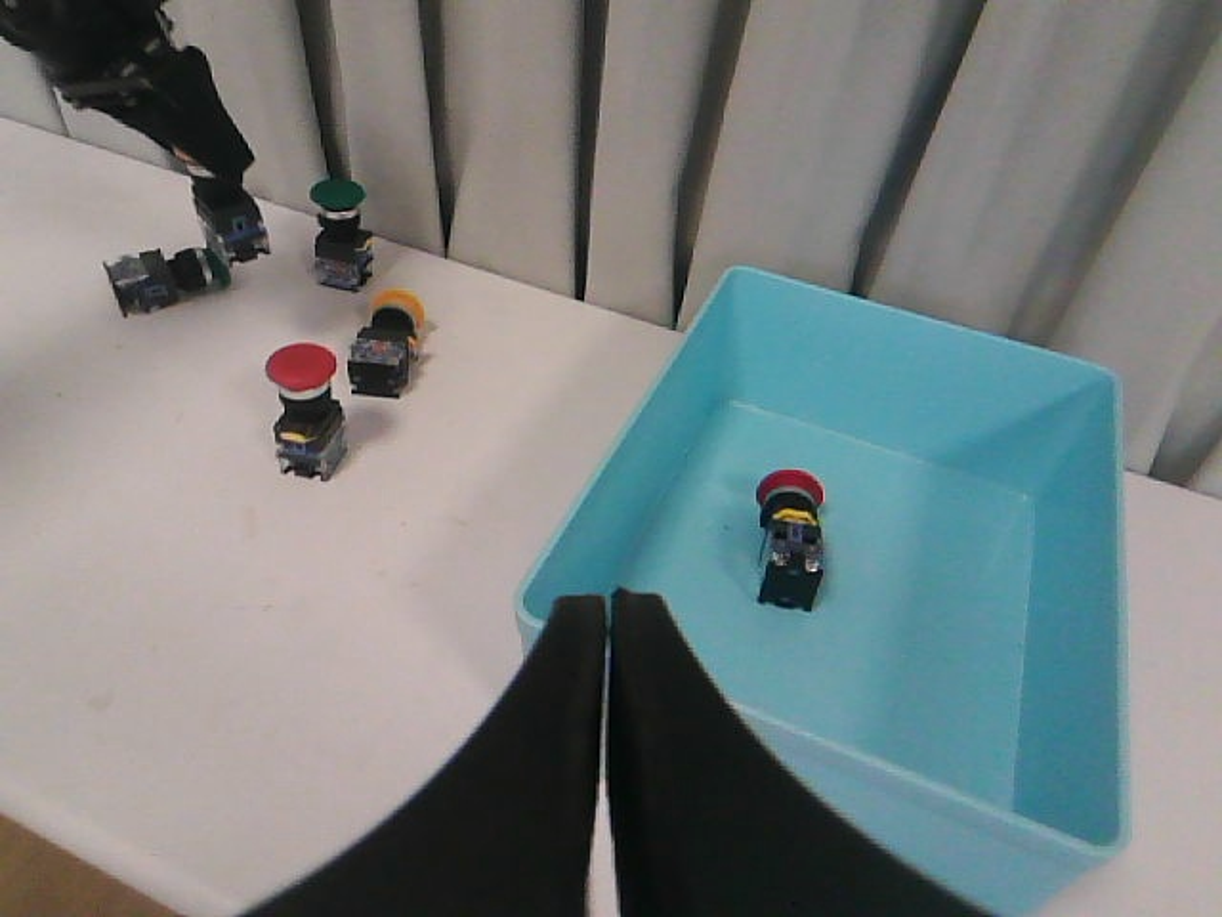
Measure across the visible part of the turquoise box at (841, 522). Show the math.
Physical size ≈ 24.4 cm
Edge pixels: (641, 407), (1123, 684)
Apparent size = √((1123 − 641)² + (684 − 407)²) = 556 px
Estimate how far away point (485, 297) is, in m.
0.724
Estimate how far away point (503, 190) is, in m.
0.693
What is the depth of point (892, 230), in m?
0.610
